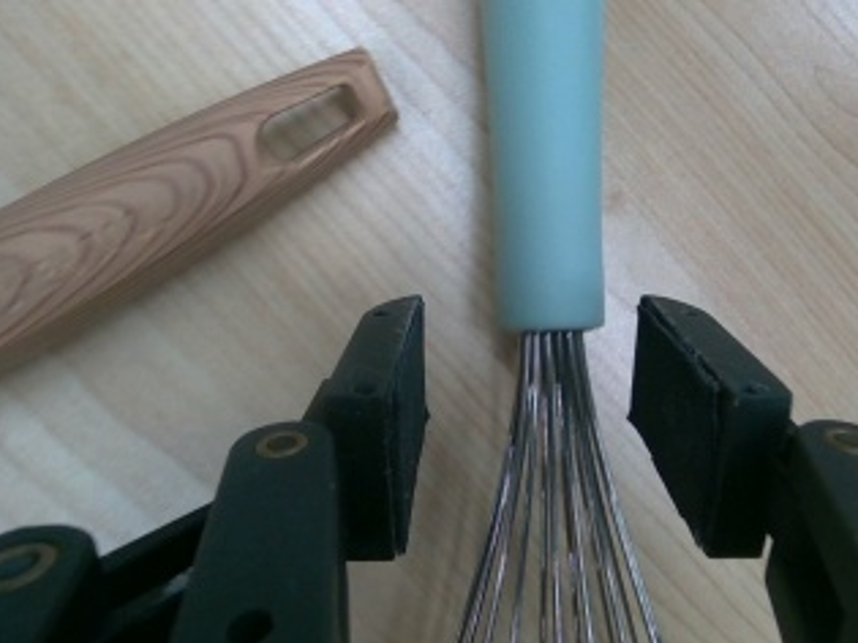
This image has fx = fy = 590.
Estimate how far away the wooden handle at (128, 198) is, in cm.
10.0
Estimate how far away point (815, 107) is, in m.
0.143
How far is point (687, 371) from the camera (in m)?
0.086
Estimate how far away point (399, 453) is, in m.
0.079
